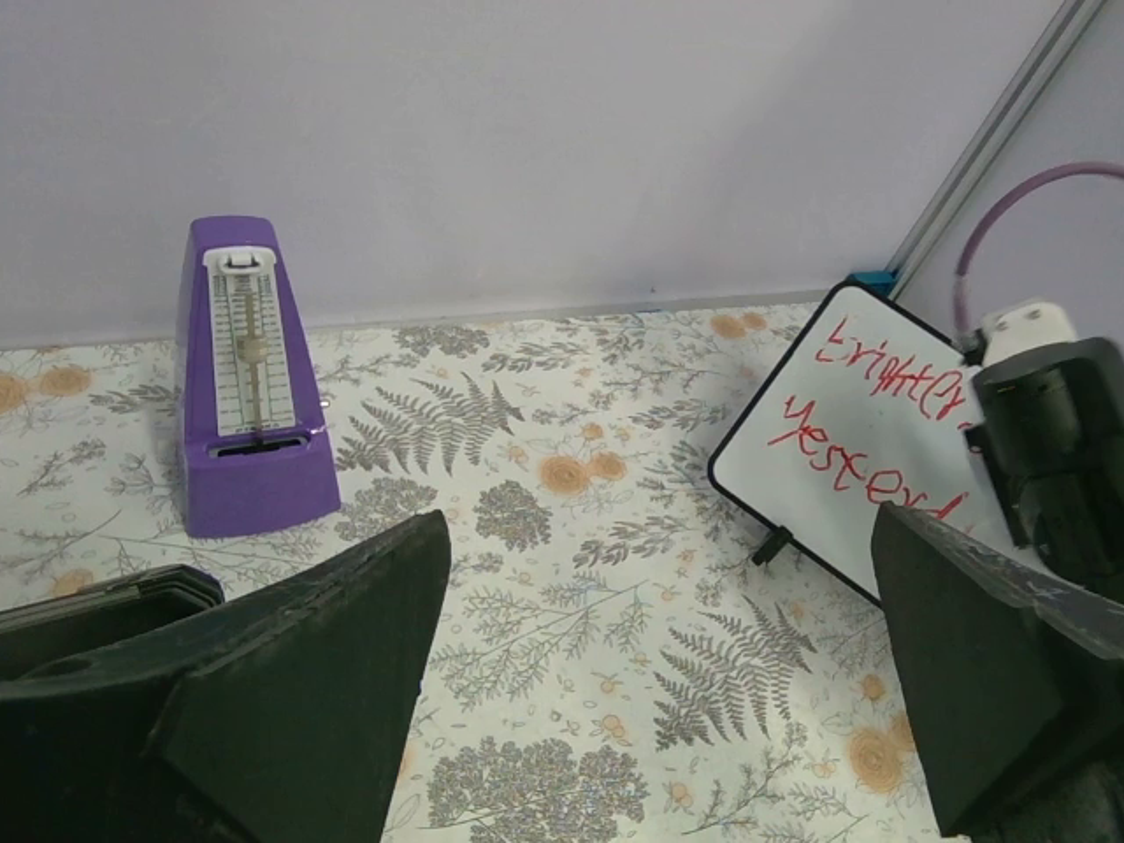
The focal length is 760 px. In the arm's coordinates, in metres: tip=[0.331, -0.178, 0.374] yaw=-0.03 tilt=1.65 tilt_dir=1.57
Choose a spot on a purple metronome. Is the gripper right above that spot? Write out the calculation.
Purple metronome: at (255, 439)
Spot straight below the gripper: below the image
Error right in the image ≈ -0.167 m
Error up in the image ≈ 0.223 m
Image right, in the arm's axes = (cos(yaw), sin(yaw)) = (cos(-0.03), sin(-0.03)) = (1.000, -0.030)
Image up, in the arm's axes = (-sin(yaw), cos(yaw)) = (0.030, 1.000)
Move = error right · image right + error up · image up = -0.167 · (1.000, -0.030) + 0.223 · (0.030, 1.000) = (-0.160, 0.228) m
Target = tip + move = (0.331, -0.178) + (-0.160, 0.228) = (0.171, 0.050) m
Distance to move = √((-0.160)² + 0.228²) = 0.279 m
Lined up (within 0.02 m)? 0.279 ≥ 0.02, so no
